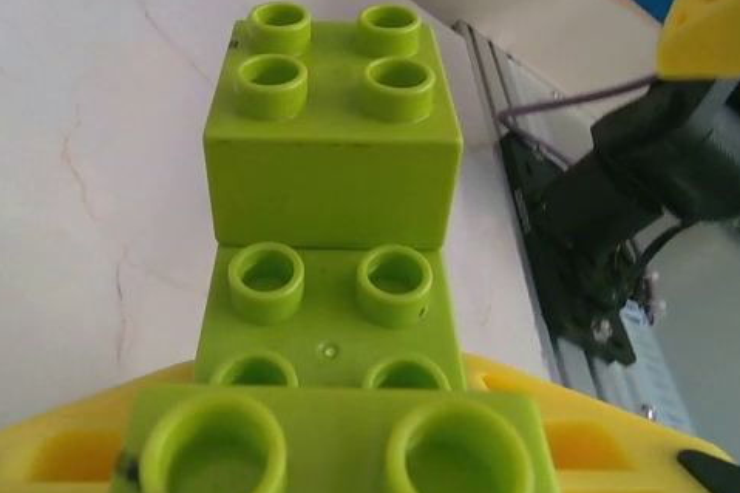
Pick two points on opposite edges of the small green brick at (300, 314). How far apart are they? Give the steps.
Actual size ≈ 3.1 cm
Edges: (205, 312), (453, 318)
Size in the image = √((453 - 205)² + (318 - 312)²) = 248 px
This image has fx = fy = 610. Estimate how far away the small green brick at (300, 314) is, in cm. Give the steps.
Depth = focal length × actual size / size in the image = 610 × 3.1 / 248 = 7.6 cm
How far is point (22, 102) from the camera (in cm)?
23.7
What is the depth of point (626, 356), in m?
0.375
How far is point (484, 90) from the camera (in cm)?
57.0
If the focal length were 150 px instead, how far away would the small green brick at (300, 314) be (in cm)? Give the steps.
Depth = focal length × actual size / size in the image = 150 × 3.1 / 248 = 1.9 cm
